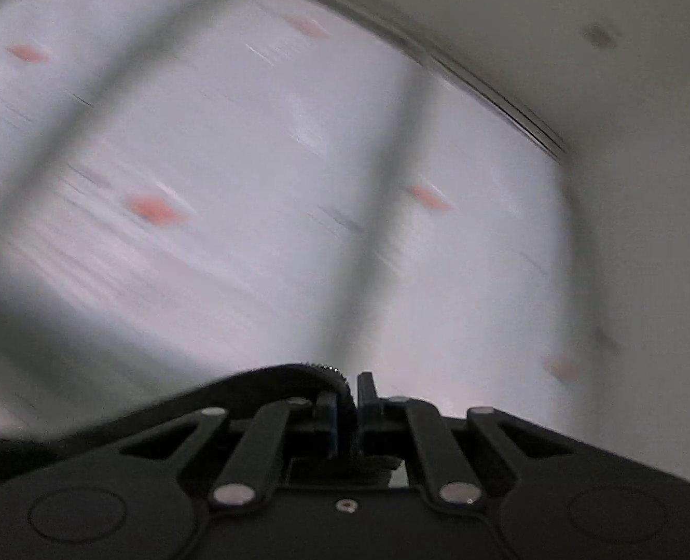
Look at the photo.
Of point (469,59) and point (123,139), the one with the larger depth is point (469,59).
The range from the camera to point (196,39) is 25.1 in.
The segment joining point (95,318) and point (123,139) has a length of 11.7 in.
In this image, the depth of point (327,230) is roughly 24.6 in.
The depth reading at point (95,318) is 17.4 in.
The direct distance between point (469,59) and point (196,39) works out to 28.2 in.
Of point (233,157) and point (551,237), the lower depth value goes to point (233,157).
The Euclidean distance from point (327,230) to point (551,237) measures 23.4 in.
